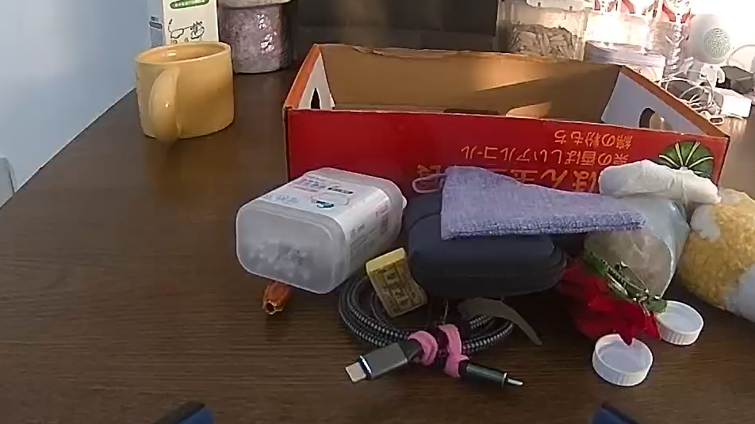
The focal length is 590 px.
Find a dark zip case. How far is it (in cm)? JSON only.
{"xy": [488, 261], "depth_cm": 26.2}
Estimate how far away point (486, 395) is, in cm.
26.3
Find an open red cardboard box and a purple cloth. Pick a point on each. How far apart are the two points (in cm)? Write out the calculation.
Open red cardboard box: pixel (488, 142), depth ≈ 39.2 cm
Purple cloth: pixel (523, 213), depth ≈ 28.3 cm
Gap across the image ≈ 5.7 cm
Depth gap = 39.2 - 28.3 = 10.9 cm
Straight-line distance = √(gap across the image² + depth gap²) = √(5.7² + 10.9²) = 12.3 cm
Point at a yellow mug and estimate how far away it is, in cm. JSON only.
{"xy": [186, 90], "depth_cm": 49.8}
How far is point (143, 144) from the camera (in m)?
0.515
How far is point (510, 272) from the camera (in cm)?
26.3
